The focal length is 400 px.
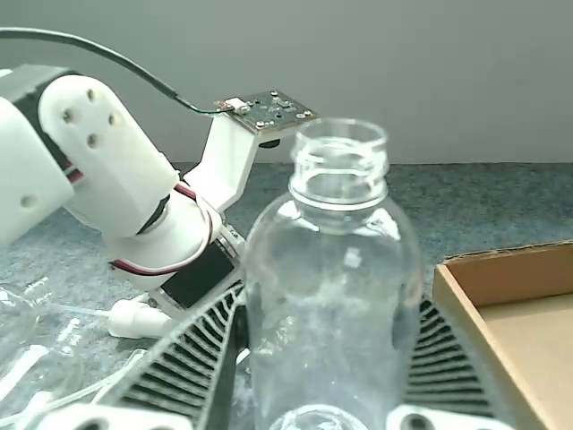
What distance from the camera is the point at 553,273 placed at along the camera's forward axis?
0.832ft

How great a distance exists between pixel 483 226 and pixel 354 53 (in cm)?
19.7

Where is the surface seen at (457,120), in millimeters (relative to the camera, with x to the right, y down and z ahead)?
(161, -95, 405)

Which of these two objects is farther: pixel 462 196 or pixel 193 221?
pixel 462 196

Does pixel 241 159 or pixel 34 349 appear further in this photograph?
pixel 34 349

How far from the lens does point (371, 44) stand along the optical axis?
0.378 m

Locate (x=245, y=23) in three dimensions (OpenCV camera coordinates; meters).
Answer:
(-0.049, -0.182, 0.384)

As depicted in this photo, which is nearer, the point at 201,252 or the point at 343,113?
the point at 201,252

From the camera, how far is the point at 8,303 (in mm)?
248

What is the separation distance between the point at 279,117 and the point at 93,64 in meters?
0.327

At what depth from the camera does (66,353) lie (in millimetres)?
253

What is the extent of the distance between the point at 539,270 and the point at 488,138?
0.199m

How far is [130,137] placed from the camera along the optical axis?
15.2cm

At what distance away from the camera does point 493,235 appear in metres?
0.322

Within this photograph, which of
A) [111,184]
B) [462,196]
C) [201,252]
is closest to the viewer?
[111,184]

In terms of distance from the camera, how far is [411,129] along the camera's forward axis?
41.8cm

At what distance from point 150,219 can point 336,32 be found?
0.929ft

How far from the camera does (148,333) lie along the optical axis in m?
0.248

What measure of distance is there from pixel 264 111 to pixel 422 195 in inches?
8.58

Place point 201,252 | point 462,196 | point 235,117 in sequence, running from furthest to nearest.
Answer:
point 462,196
point 235,117
point 201,252

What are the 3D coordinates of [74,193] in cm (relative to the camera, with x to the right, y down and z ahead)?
(-8.3, -0.8, 15.1)

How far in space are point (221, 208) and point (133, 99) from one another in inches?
12.30

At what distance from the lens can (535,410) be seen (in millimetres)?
161
